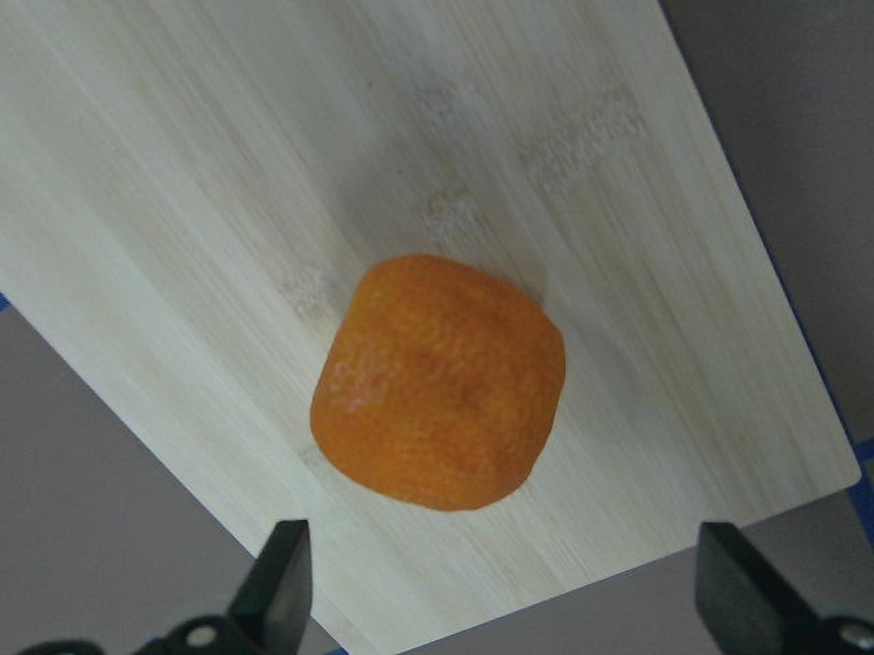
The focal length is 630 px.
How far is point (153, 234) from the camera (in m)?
0.21
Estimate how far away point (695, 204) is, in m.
0.19
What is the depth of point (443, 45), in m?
0.17
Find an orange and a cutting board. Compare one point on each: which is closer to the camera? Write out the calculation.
Orange: at (434, 399), depth ≈ 16.4 cm
Cutting board: at (216, 157), depth ≈ 19.4 cm
Comparison: 16.4 < 19.4
Closer: orange
